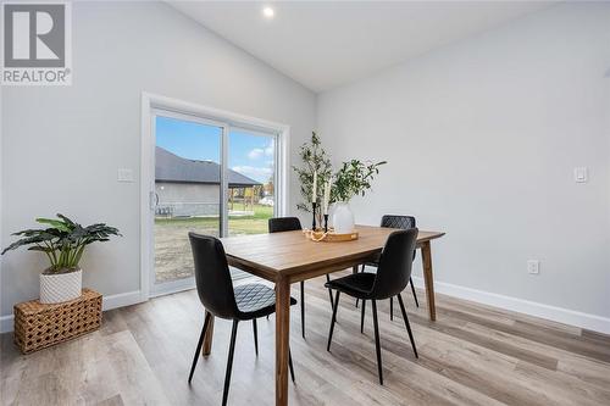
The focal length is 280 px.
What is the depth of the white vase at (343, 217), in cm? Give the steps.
Edge pixels: (342, 202), (342, 233)
True size ≈ 23.3 cm
Apparent size = 233 − 202 = 31 px
Distance from the camera = focal length × true size ÷ apparent size = 280 × 23.3 ÷ 31 = 210.5 cm
